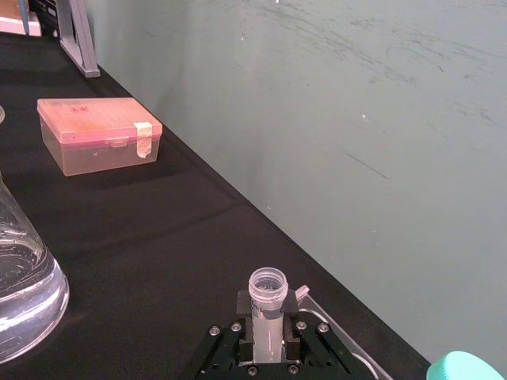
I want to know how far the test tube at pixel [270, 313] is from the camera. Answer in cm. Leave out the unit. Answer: 14
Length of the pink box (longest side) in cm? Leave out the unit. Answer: 13
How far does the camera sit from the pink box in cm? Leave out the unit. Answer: 33
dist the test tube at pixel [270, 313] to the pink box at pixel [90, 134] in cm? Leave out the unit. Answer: 29
